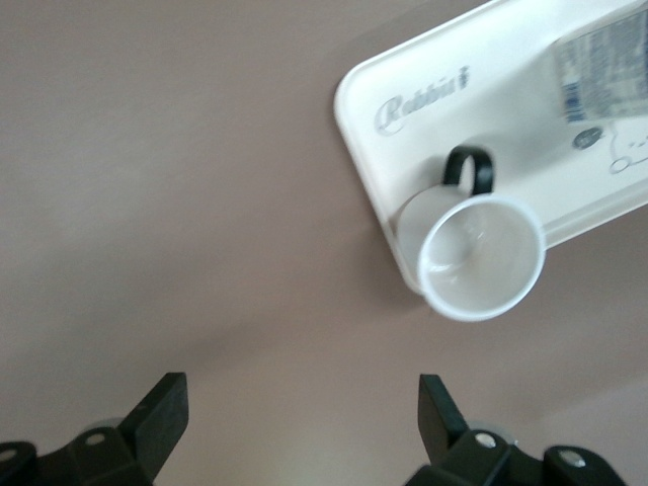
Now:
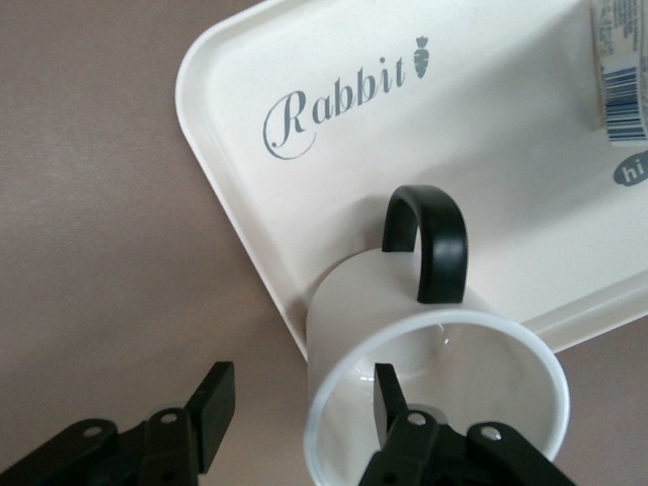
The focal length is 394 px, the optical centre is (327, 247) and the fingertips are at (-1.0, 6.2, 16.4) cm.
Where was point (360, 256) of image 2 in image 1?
[428, 189]
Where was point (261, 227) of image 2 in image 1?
[373, 174]
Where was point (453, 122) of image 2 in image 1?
[481, 112]
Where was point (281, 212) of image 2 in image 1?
[384, 165]
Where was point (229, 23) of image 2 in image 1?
[366, 63]
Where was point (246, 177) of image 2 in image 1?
[366, 146]
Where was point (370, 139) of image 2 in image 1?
[434, 123]
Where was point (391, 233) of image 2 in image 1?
[447, 174]
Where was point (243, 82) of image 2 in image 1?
[367, 93]
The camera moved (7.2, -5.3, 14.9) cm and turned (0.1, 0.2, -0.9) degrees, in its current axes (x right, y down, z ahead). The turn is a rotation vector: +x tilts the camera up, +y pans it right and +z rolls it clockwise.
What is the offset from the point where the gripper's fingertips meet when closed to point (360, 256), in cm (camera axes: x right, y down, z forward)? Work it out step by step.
Same point in image 1: (428, 189)
Lens distortion: small
With the camera's turn undone = (428, 189) rotated by (-0.1, -0.2, 0.9) degrees = (427, 191)
Disparity in x = 427 - 360 = 67 px
Pixels from centre = 427 - 327 = 100 px
Depth = (focal length * move right - pixels from centre * move ahead) / disparity = (394 * 7.2 - 100 * 14.9) / 67 = (2836.8 - 1490) / 67 = 1346.8 / 67 = 20.1 cm
Right of the camera = (x - centre x) * depth / focal length = (360 - 327) * 20.1 / 394 = 1.7 cm
Down from the camera = (y - centre y) * depth / focal length = (256 - 247) * 20.1 / 394 = 0.5 cm
From the fingertips = (right, down, depth) - fingertips = (1.7, 0.5, 20.1) - (-1.0, 6.2, 16.4) = (2.7, -5.7, 3.7) cm
Between the fingers? no
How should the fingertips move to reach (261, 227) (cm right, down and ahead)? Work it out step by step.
Same point in image 1: (373, 174)
Lens distortion: small
With the camera's turn undone = (373, 174) rotated by (-0.1, -0.2, 0.9) degrees = (373, 175)
Disparity in x = 373 - 261 = 112 px
Pixels from centre = 373 - 327 = 46 px
Depth = (focal length * move right - pixels from centre * move ahead) / disparity = (394 * 7.2 - 46 * 14.9) / 112 = (2836.8 - 685.4) / 112 = 2151.4 / 112 = 19.2 cm
Right of the camera = (x - centre x) * depth / focal length = (261 - 327) * 19.2 / 394 = -3.2 cm
Down from the camera = (y - centre y) * depth / focal length = (227 - 247) * 19.2 / 394 = -1.0 cm
From the fingertips = (right, down, depth) - fingertips = (-3.2, -1.0, 19.2) - (-1.0, 6.2, 16.4) = (-2.2, -7.2, 2.8) cm
Between the fingers? no
